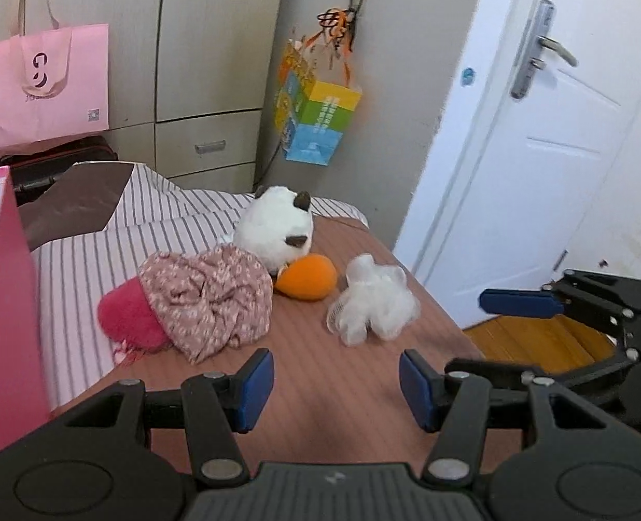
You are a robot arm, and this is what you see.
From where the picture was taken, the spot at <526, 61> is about 595 mm away.
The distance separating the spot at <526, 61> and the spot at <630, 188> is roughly 862 mm.
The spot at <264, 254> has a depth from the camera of 335 mm.
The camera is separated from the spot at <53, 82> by 617 mm.
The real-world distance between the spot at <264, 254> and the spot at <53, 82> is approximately 706 mm.
